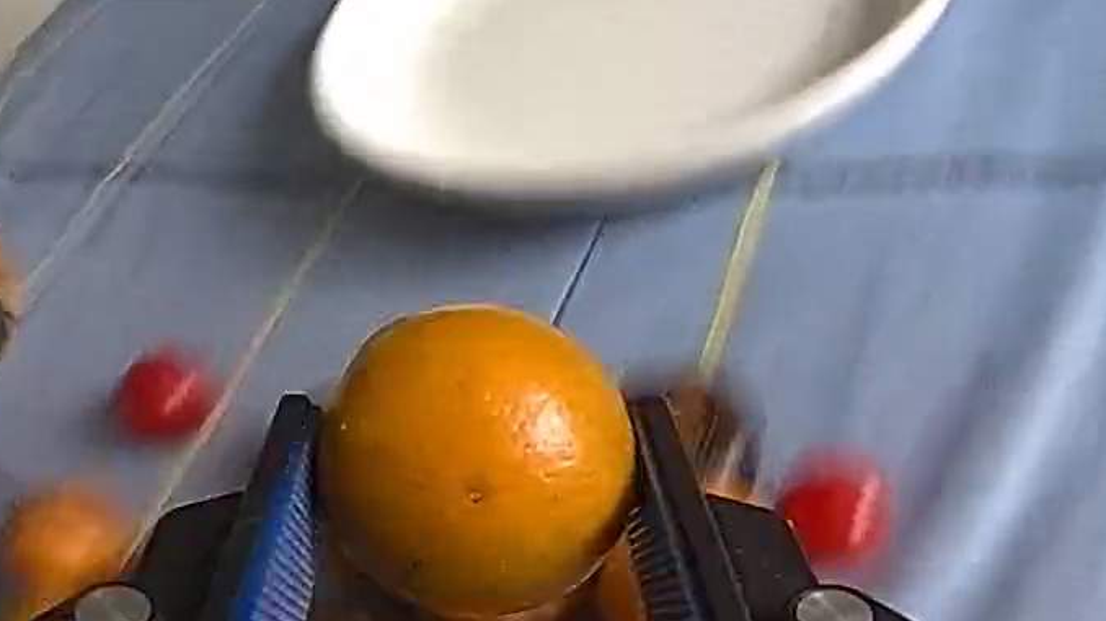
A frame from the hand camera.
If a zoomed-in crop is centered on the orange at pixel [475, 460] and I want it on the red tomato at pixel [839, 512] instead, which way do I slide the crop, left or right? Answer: Right.
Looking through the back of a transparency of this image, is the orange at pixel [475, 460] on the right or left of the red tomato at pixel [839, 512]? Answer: Right.
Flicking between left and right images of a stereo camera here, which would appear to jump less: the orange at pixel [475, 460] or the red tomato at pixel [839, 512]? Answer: The red tomato.
